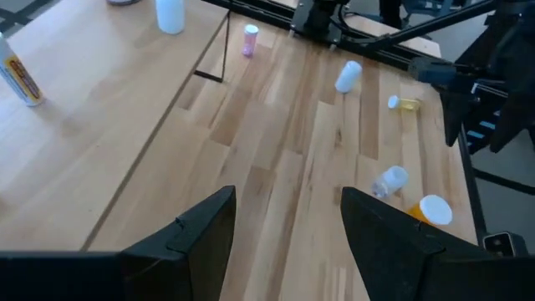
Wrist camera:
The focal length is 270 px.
What's the forward offset of the white cap at pixel (x=435, y=208) from the fingertips along the tool axis? (Unit: inches) 10 inches
How far is the small white bottle at pixel (x=393, y=180) from where the fingertips are? (Unit: inches) 14 inches
For the fingers to point straight at the white cap at pixel (x=435, y=208), how much horizontal and vertical travel is needed? (Unit: inches) right: 9 inches and down: 6 inches
